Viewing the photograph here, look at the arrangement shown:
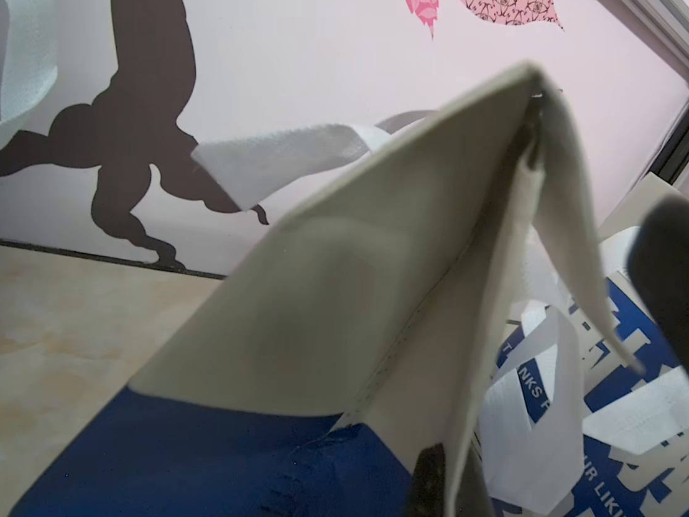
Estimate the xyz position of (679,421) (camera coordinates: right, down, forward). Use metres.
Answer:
(0.179, 0.083, 0.194)

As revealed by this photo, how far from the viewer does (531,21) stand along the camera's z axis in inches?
15.30

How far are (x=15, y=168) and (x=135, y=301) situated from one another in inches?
5.18

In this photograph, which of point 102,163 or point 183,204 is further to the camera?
point 183,204

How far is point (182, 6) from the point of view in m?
0.338

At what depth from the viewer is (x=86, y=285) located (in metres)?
0.356

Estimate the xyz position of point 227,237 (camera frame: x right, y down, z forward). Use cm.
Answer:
(-10.7, -2.1, 44.5)

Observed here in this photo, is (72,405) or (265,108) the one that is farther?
(265,108)

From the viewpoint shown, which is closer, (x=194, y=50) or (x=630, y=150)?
(x=194, y=50)

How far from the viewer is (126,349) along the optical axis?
32.2 centimetres

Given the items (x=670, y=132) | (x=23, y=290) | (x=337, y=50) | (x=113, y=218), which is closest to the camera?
(x=23, y=290)

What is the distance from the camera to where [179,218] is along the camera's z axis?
0.426 metres

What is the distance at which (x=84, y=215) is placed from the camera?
405 millimetres

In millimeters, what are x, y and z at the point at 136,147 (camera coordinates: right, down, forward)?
(-163, -86, 387)

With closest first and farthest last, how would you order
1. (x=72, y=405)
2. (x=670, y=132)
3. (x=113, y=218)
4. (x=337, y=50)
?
1. (x=72, y=405)
2. (x=337, y=50)
3. (x=113, y=218)
4. (x=670, y=132)

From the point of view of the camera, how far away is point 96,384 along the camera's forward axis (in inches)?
11.66

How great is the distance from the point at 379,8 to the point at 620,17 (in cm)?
28.6

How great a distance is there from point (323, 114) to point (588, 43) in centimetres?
30.7

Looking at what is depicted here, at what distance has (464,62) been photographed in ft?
1.306

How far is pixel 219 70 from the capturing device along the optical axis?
366 millimetres

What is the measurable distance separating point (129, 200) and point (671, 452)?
0.436 metres

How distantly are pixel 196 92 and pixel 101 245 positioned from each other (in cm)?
15.2

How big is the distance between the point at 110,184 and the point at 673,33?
59.7 centimetres
